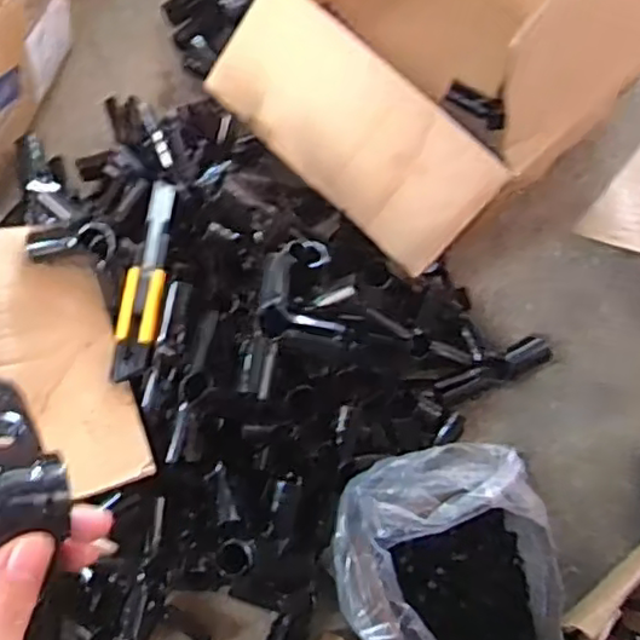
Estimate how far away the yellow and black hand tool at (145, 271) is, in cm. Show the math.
Opposite edges: (164, 180), (125, 381)
True size across the line of sight: about 18.3 cm
Size in the image = sqrt((164 - 125)^2 + (381 - 180)^2) = 205 px
Focal length: about 740 px
Distance from the camera = focal length * true size / size in the image = 740 * 18.3 / 205 = 66.1 cm
